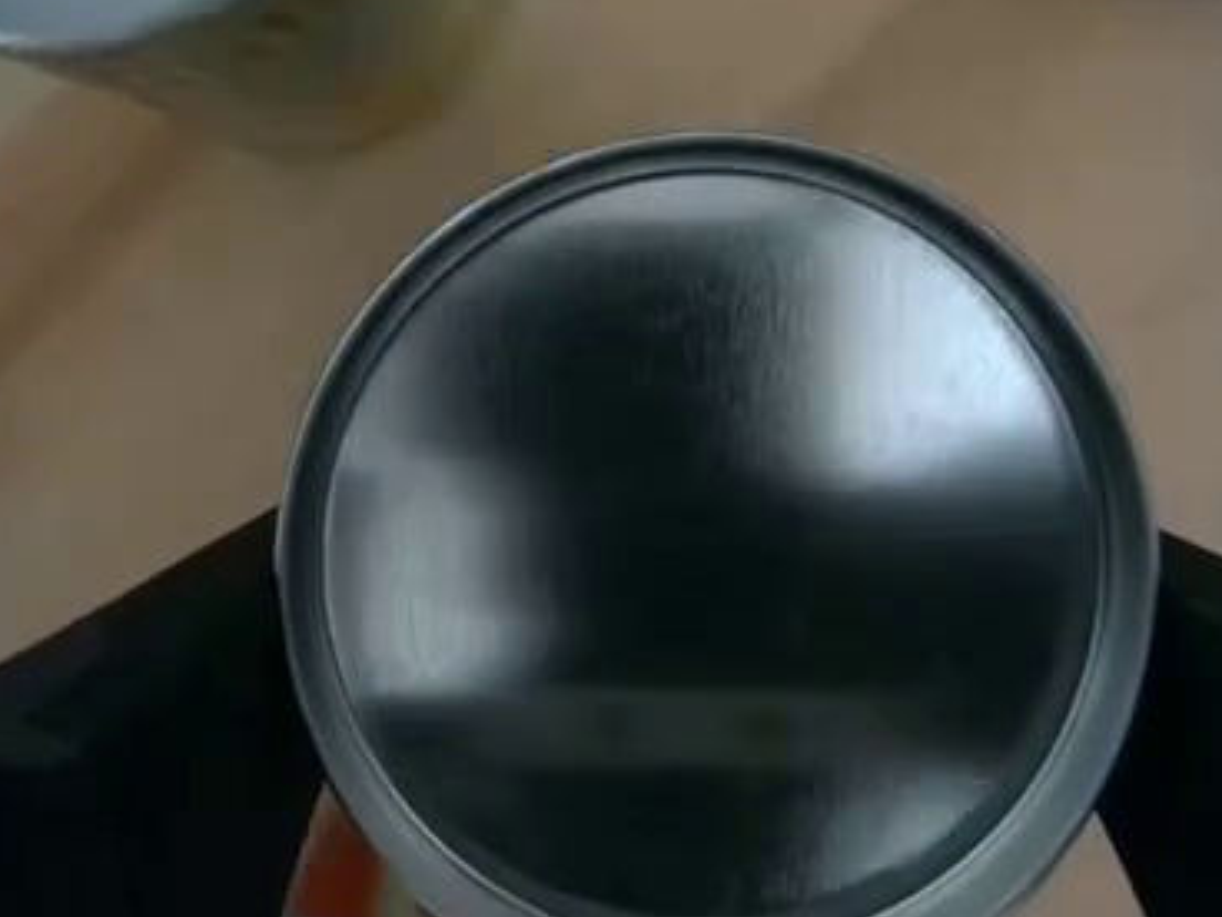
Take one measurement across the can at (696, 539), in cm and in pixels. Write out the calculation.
Physical size ~ 6.1 cm
Edge pixels: (277, 539), (1153, 539)
Apparent size = 1153 - 277 = 876 px
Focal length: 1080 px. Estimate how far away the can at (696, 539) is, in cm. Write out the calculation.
Depth = focal length * physical size / apparent size = 1080 * 6.1 / 876 = 7.5 cm
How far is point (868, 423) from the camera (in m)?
0.08
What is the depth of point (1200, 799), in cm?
7.8
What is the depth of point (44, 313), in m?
0.19
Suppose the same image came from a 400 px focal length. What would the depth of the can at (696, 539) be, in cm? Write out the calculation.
Depth = focal length * physical size / apparent size = 400 * 6.1 / 876 = 2.8 cm
